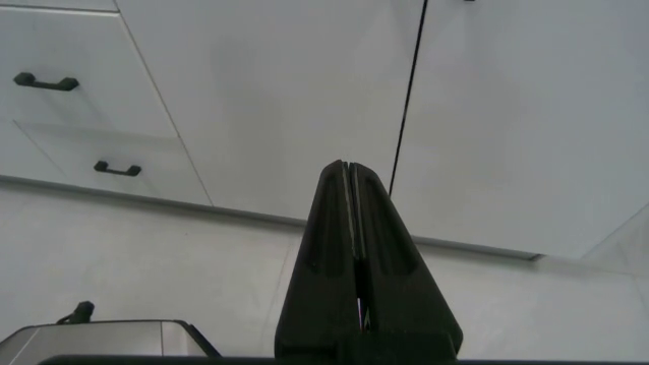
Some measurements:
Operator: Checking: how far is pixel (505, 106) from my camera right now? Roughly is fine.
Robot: About 44 centimeters
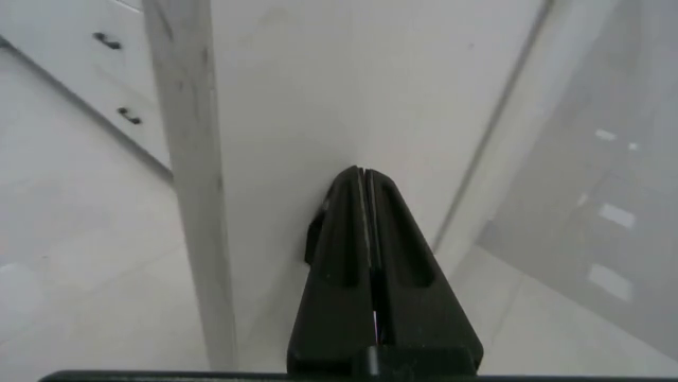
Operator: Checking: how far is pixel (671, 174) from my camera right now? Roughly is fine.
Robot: About 72 centimeters
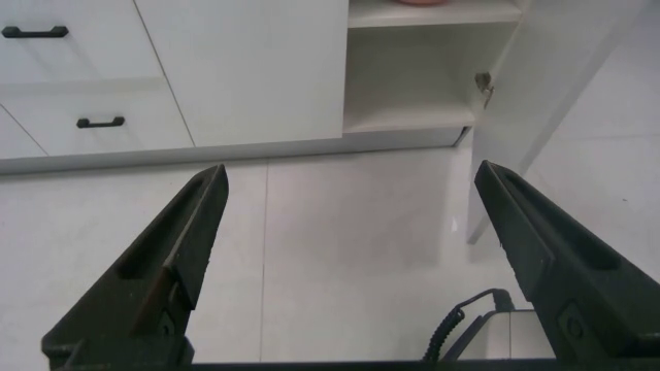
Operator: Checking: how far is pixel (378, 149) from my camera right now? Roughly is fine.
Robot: About 100 centimeters
